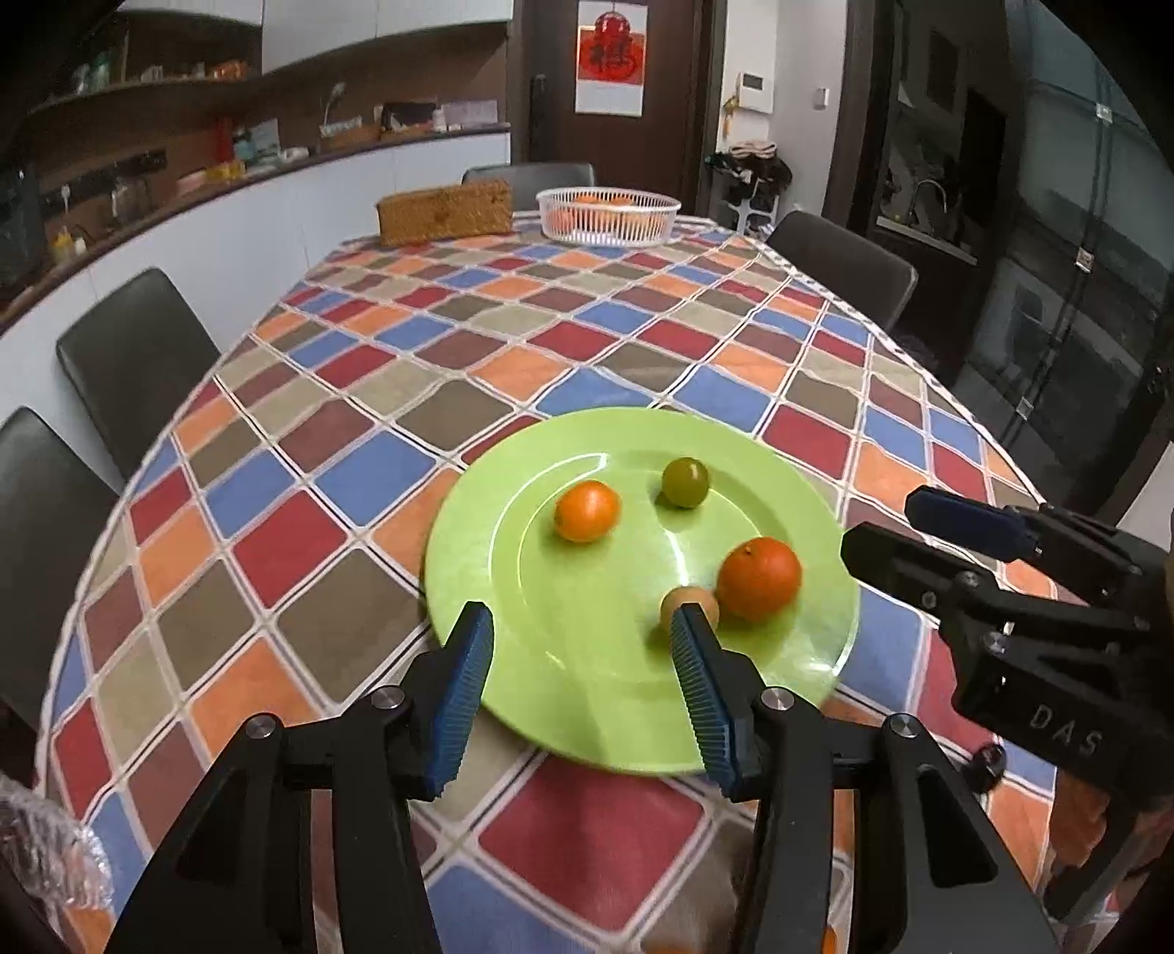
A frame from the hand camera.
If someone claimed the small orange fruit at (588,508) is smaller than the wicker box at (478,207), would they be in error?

no

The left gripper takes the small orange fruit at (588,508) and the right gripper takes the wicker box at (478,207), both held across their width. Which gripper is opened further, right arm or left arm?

right arm

